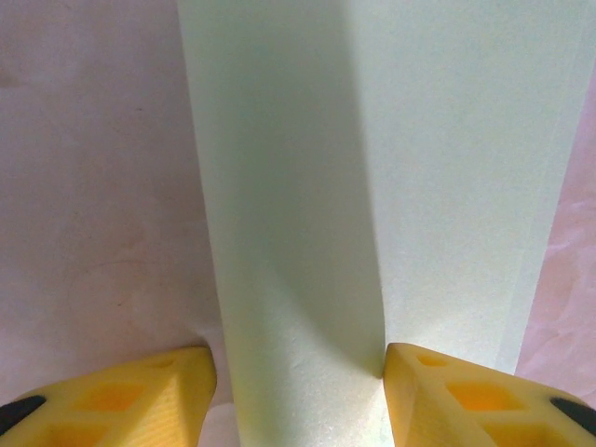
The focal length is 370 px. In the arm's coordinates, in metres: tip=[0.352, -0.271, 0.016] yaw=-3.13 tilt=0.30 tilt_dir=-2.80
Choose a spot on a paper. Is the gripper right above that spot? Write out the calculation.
Paper: at (384, 142)
Spot straight below the gripper: (295, 360)
Gap right in the image ≈ 0.020 m
Gap up in the image ≈ 0.054 m
Image right, in the arm's axes = (cos(yaw), sin(yaw)) = (cos(-3.13), sin(-3.13)) = (-1.000, -0.012)
Image up, in the arm's axes = (-sin(yaw), cos(yaw)) = (0.012, -1.000)
Move = gap right * image right + gap up * image up = 0.020 * (-1.000, -0.012) + 0.054 * (0.012, -1.000) = (-0.019, -0.054) m
Goal = tip + move = (0.352, -0.271) + (-0.019, -0.054) = (0.333, -0.325) m
Distance to move = sqrt((-0.019)^2 + (-0.054)^2) = 0.057 m
Lined up (within 0.02 m)? 0.057 >= 0.02, so no
